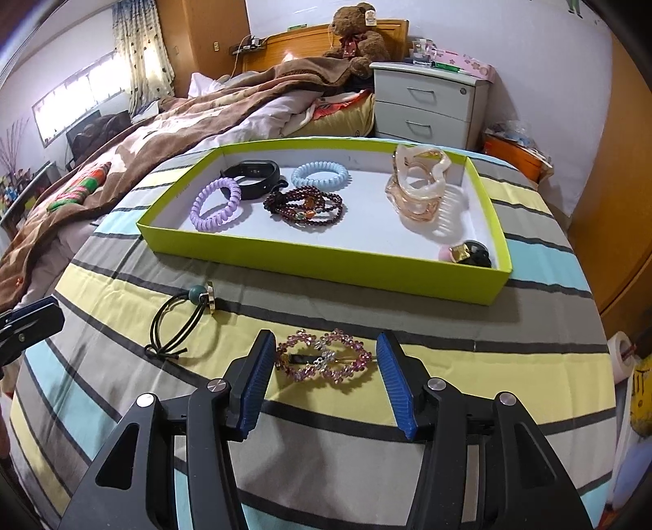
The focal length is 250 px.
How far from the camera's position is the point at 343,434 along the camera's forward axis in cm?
9.9

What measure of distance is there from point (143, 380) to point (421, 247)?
0.207 meters

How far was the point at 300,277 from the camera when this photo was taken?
0.519 ft

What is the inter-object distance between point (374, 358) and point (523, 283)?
123 millimetres

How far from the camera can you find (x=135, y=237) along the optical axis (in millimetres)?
212

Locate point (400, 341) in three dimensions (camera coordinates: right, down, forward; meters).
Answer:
(0.040, 0.036, 0.125)

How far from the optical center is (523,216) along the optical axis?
0.599ft

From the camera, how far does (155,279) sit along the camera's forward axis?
6.68 inches

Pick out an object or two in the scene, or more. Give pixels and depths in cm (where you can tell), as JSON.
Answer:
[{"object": "teal bead", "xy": [197, 294], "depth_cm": 14.3}, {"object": "purple coil tie", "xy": [216, 202]}, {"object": "lime green tray", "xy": [326, 261], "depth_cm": 13.7}, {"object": "pink beaded hair clip", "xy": [324, 356], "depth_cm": 12.2}]

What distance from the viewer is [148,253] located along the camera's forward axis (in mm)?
191

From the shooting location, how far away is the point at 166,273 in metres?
0.173

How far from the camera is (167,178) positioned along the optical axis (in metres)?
0.296

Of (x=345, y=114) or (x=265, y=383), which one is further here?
(x=345, y=114)

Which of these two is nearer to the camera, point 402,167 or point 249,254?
point 249,254

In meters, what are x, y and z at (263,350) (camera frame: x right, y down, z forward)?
(-0.026, 0.032, 0.101)

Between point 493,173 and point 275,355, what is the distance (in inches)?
11.90
